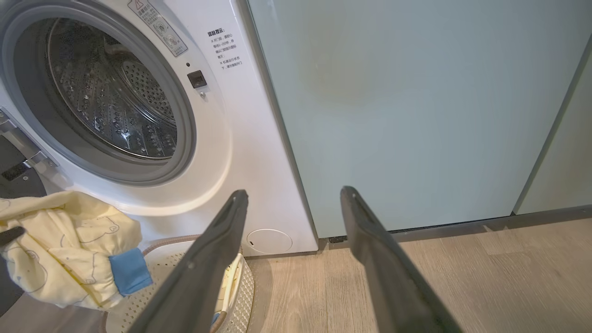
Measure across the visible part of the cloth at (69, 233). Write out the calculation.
True size ≈ 15.5 cm
Opposite edges: (65, 305), (72, 191)
Size in the image = √((72 − 65)² + (305 − 191)²) = 114 px
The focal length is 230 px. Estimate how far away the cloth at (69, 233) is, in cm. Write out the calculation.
Depth = focal length × true size ÷ size in the image = 230 × 15.5 ÷ 114 = 31.3 cm
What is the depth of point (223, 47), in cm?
28.6
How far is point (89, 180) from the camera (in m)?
0.479
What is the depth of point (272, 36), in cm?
27.6
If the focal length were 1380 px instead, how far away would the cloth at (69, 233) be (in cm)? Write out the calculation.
Depth = focal length × true size ÷ size in the image = 1380 × 15.5 ÷ 114 = 187.6 cm
